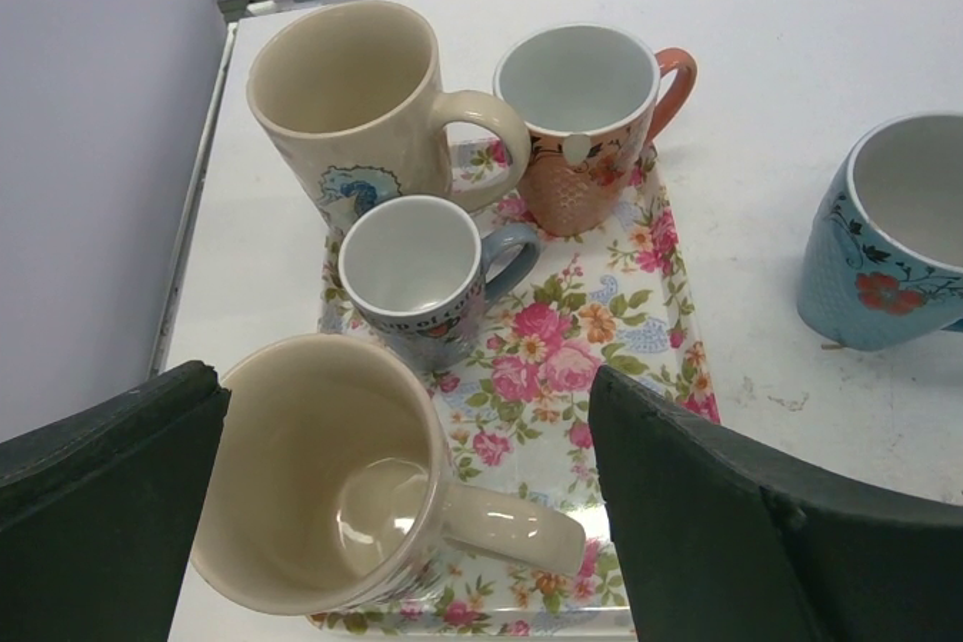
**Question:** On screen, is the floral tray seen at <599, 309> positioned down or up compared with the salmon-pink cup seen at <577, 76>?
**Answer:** Down.

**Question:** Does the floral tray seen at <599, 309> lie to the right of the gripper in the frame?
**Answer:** Yes.

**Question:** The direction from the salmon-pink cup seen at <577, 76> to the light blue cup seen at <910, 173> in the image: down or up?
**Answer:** Down.

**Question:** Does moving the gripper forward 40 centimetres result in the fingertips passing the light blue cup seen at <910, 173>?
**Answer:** Yes.

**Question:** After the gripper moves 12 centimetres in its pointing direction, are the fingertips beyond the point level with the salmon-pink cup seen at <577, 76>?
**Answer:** No.

